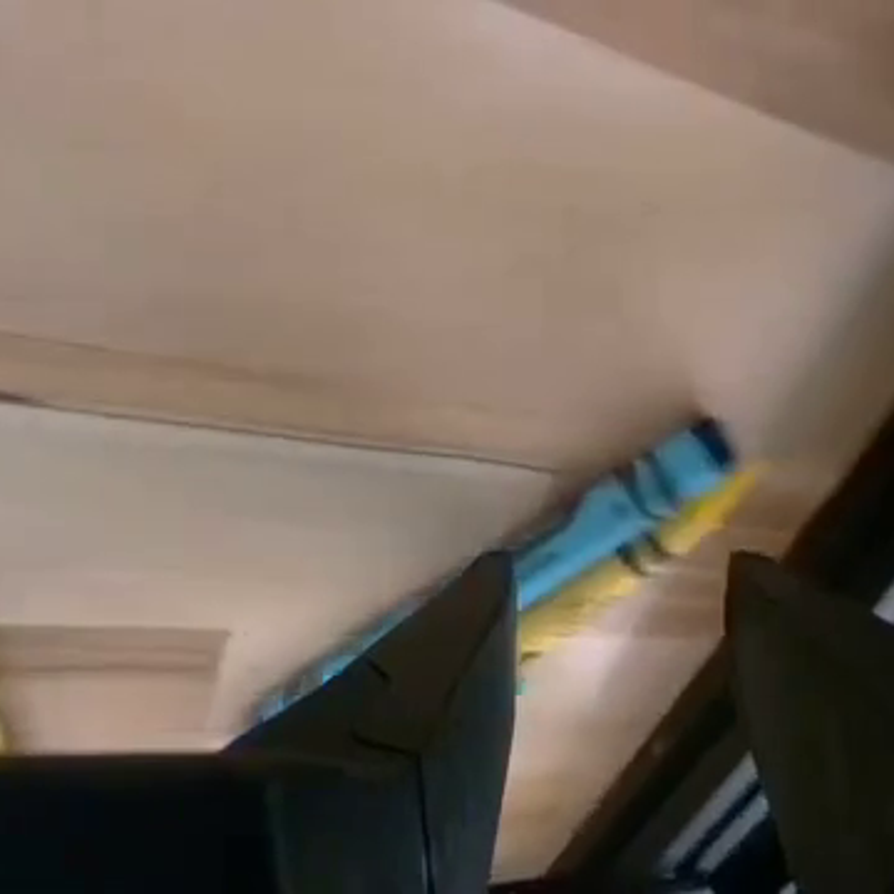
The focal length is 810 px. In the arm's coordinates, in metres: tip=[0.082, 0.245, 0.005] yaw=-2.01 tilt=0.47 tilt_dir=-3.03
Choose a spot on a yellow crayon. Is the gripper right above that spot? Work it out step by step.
Yellow crayon: at (604, 587)
Where the gripper would land: (614, 533)
Gap right in the image: about -0.002 m
Gap up in the image: about -0.011 m
Image right, in the arm's axes = (cos(yaw), sin(yaw)) = (cos(-2.01), sin(-2.01)) = (-0.425, -0.905)
Image up, in the arm's axes = (-sin(yaw), cos(yaw)) = (0.905, -0.425)
Move = gap right * image right + gap up * image up = -0.002 * (-0.425, -0.905) + (-0.011) * (0.905, -0.425) = (-0.009, 0.006) m
Goal = tip + move = (0.082, 0.245) + (-0.009, 0.006) = (0.073, 0.251) m
Length of the move = sqrt((-0.009)^2 + 0.006^2) = 0.011 m
Lined up (within 0.02 m)? 0.011 < 0.02, so yes
